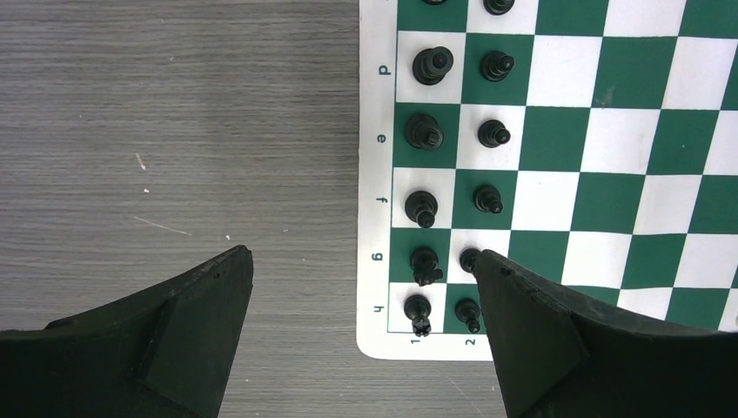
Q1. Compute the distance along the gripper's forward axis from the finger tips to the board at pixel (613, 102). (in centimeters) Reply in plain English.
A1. Only counting the approach direction, the board at pixel (613, 102) is forward of the fingertip plane by 10 cm.

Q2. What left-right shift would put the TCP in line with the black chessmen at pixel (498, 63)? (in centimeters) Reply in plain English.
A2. Laterally, the black chessmen at pixel (498, 63) lies away from the gripper tips by 7 cm right.

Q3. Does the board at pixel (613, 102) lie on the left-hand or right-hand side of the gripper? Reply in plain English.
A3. For alignment with the board at pixel (613, 102), the direction of travel is right.

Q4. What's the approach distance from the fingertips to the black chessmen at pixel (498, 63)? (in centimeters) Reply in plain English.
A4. In the pointing direction, the distance still to close between the jaws and the black chessmen at pixel (498, 63) is 10 cm.

